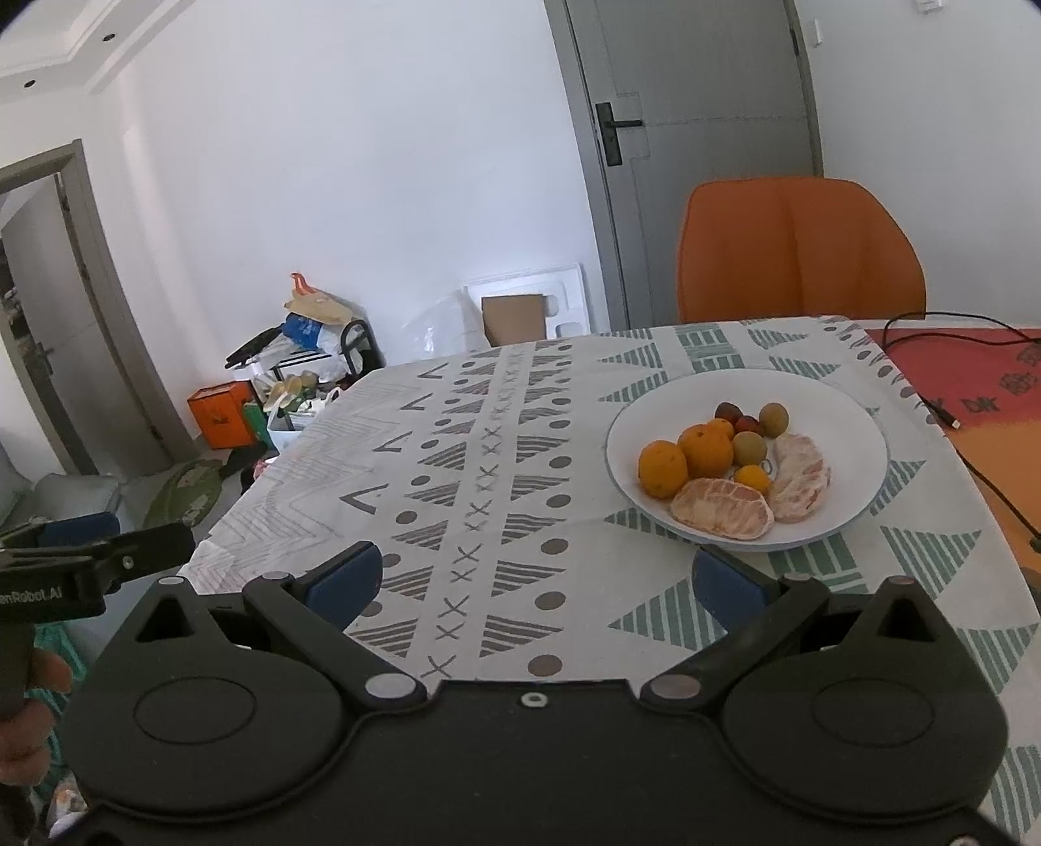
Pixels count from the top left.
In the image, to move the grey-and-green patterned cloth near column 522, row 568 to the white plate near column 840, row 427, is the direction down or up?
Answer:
Up
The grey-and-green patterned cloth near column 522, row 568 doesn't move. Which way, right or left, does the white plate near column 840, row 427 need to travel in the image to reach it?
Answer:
Left
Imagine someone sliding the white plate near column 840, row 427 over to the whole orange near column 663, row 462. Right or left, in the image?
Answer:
Left
